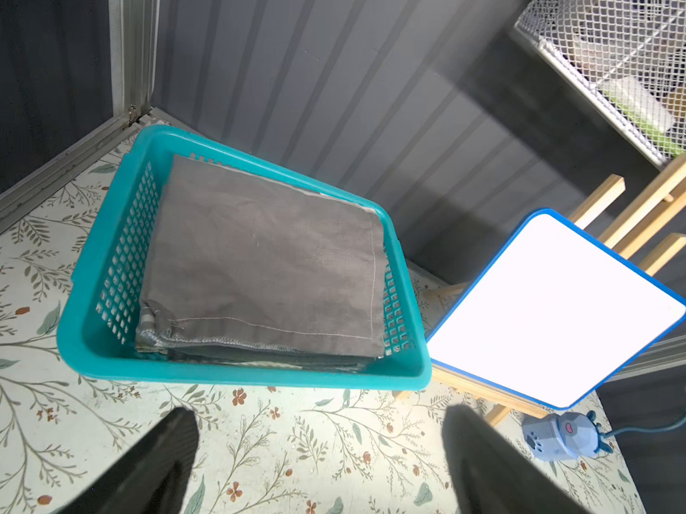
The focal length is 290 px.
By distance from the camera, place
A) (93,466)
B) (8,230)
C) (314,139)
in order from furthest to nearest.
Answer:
(314,139) → (8,230) → (93,466)

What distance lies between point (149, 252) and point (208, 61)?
34.6 centimetres

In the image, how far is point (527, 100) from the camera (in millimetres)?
427

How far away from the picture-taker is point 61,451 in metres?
0.217

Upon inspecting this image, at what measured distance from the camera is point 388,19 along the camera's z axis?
381 millimetres

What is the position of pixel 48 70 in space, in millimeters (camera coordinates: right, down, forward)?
(-352, -210, 309)

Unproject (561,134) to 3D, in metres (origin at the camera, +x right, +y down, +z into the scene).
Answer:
(0.318, -0.169, 0.453)

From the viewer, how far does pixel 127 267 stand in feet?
0.847

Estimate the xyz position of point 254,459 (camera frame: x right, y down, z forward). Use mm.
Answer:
(-92, 195, 289)

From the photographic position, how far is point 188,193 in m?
0.288

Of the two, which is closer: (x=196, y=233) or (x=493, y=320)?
(x=196, y=233)

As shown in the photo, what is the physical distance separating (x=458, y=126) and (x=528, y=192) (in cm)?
17.1

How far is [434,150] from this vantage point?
0.490 metres

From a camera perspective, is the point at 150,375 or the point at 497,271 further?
the point at 497,271

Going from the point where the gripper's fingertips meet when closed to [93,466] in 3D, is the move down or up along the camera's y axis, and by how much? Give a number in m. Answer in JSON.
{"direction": "down", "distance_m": 0.115}

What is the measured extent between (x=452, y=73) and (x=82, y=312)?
0.489m

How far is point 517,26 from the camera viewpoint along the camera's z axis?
13.11 inches

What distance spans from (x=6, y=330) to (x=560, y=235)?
0.547 meters

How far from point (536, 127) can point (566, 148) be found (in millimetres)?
61

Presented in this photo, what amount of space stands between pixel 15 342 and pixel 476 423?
36.4 cm

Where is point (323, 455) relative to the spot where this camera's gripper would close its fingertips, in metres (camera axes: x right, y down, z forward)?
(-0.015, 0.162, 0.234)

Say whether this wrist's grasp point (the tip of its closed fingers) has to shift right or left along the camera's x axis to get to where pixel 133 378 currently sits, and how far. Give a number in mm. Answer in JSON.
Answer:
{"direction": "left", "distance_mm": 137}

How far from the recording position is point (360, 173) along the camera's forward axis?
53.6 centimetres

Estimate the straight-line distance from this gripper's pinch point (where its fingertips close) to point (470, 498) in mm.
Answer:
47

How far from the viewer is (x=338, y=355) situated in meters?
0.325

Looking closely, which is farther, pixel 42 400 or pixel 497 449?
pixel 42 400

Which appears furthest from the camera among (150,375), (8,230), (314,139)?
(314,139)
